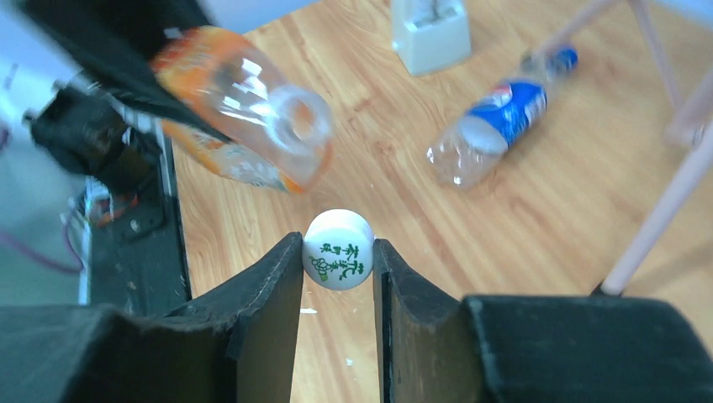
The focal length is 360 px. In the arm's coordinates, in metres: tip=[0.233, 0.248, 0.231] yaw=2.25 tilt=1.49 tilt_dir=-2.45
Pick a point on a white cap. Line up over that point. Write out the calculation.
White cap: pixel (337, 247)
Going straight down, the gripper lands at: (338, 242)
Gap right in the image ≈ 0.003 m
Gap up in the image ≈ -0.008 m
Image right, in the arm's axes = (cos(yaw), sin(yaw)) = (cos(2.25), sin(2.25)) = (-0.628, 0.778)
Image up, in the arm's axes = (-sin(yaw), cos(yaw)) = (-0.778, -0.628)
Move = gap right * image right + gap up * image up = 0.003 * (-0.628, 0.778) + (-0.008) * (-0.778, -0.628) = (0.004, 0.007) m
Goal = tip + move = (0.233, 0.248) + (0.004, 0.007) = (0.237, 0.255) m
Length of the move = sqrt(0.004^2 + 0.007^2) = 0.008 m
Already lined up (within 0.02 m)? 0.008 < 0.02, so yes
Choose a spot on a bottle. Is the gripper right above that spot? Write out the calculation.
Bottle: pixel (467, 153)
Going straight down, the gripper lands at: (338, 242)
Gap right in the image ≈ 0.095 m
Gap up in the image ≈ 0.177 m
Image right, in the arm's axes = (cos(yaw), sin(yaw)) = (cos(2.25), sin(2.25)) = (-0.628, 0.778)
Image up, in the arm's axes = (-sin(yaw), cos(yaw)) = (-0.778, -0.628)
Move = gap right * image right + gap up * image up = 0.095 * (-0.628, 0.778) + 0.177 * (-0.778, -0.628) = (-0.197, -0.037) m
Goal = tip + move = (0.233, 0.248) + (-0.197, -0.037) = (0.036, 0.211) m
Length of the move = sqrt((-0.197)^2 + (-0.037)^2) = 0.200 m
Lined up (within 0.02 m)? 0.200 >= 0.02, so no
